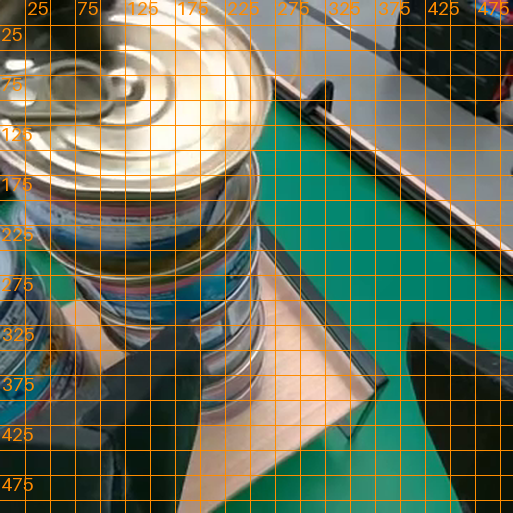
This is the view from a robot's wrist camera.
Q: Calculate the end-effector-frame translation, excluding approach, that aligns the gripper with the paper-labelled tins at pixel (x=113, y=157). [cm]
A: Approximately 5.3cm to the left and 3.8cm up.
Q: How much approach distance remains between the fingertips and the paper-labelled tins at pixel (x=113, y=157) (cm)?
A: Roughly 3.1cm.
